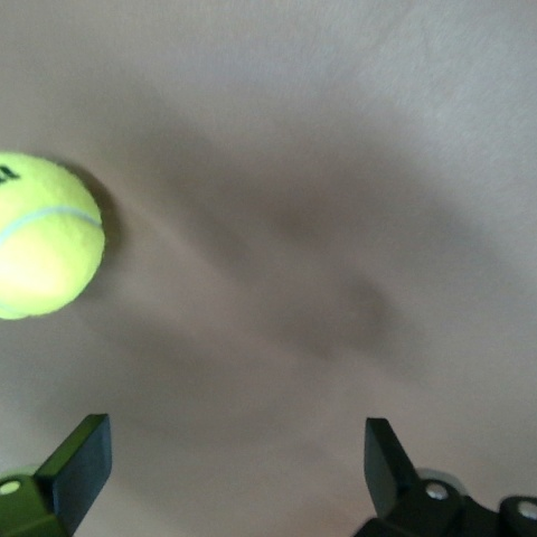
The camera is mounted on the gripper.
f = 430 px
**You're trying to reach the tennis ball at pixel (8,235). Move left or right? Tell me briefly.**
That's left.

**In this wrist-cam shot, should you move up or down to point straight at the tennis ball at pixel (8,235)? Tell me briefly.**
Shift up.

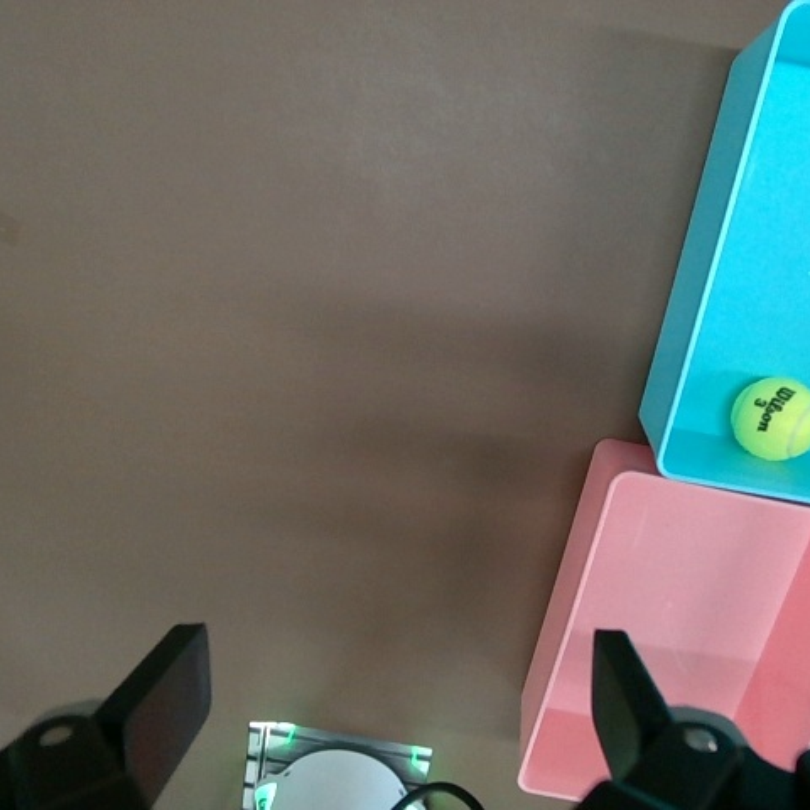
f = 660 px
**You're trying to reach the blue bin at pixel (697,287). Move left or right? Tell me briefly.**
That's right.

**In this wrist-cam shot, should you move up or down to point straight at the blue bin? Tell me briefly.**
Shift up.

